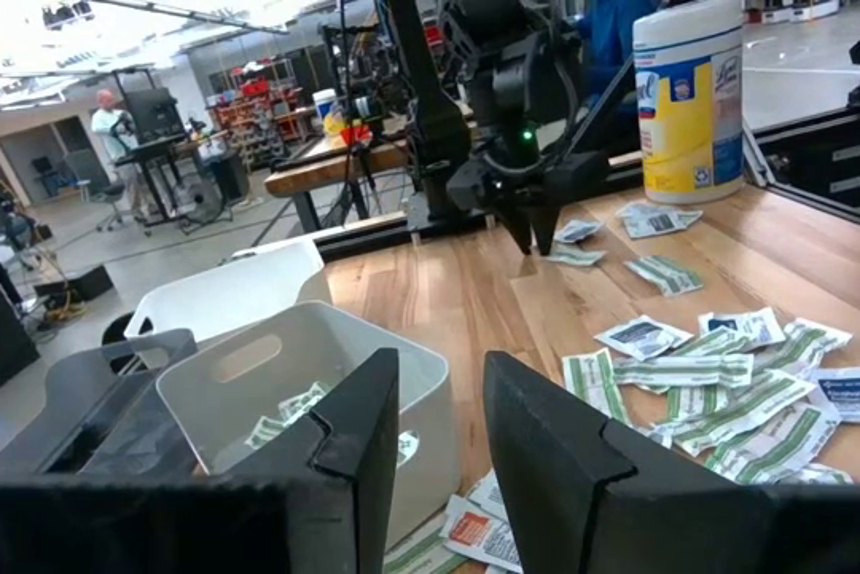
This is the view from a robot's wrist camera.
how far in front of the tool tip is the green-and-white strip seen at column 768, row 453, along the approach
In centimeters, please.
~12.1 centimeters.
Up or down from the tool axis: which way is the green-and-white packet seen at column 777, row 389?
Down.
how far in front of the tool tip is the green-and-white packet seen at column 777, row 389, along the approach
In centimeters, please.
~16.3 centimeters.
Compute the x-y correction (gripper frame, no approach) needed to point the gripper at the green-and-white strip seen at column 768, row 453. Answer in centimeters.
17.6 centimeters right, then 11.1 centimeters down.
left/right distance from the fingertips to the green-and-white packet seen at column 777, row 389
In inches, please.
8.1 inches right.
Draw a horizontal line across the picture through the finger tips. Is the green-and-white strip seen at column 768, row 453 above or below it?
Below.
